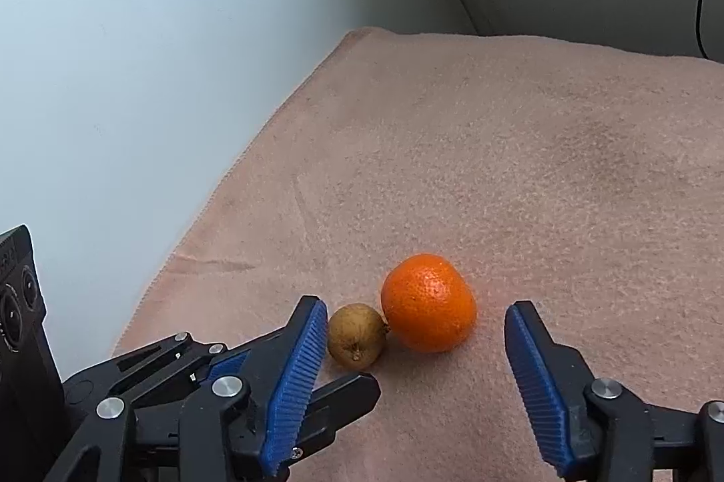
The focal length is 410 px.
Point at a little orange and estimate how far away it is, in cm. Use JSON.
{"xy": [429, 307], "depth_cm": 13.8}
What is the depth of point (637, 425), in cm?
6.1
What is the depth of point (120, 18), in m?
0.200
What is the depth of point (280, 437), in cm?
7.0
